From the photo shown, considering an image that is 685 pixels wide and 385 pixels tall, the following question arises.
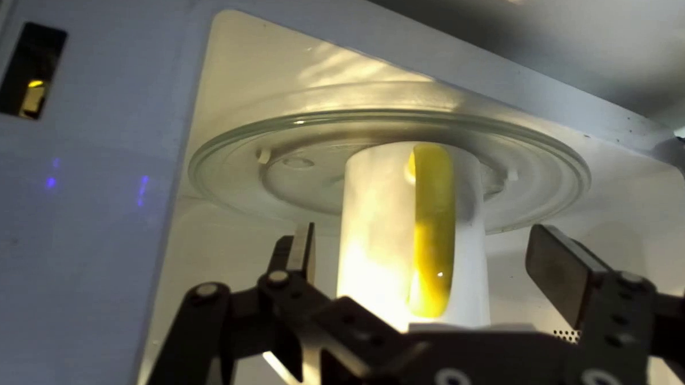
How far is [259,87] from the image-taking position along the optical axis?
17.5 centimetres

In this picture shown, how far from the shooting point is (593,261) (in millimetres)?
124

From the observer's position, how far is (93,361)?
93 mm

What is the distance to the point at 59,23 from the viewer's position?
10.8cm

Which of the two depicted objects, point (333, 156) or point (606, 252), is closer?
point (333, 156)

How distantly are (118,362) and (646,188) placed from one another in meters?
0.296

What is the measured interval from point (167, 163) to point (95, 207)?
2.1 cm

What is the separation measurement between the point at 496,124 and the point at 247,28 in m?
0.115

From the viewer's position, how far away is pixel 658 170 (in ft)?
0.787

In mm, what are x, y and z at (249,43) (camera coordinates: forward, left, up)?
(148, 36, 57)

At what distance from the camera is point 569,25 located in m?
0.188

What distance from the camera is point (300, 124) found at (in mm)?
193

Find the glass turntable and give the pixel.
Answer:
[239,177]

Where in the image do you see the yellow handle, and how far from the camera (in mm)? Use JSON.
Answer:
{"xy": [434, 229], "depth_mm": 159}

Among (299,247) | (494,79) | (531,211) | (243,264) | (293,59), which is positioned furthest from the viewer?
(243,264)

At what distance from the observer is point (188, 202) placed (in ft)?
1.200

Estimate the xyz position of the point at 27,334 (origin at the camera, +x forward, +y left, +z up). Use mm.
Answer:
(89, 71, -32)

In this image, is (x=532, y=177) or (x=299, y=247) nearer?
(x=299, y=247)
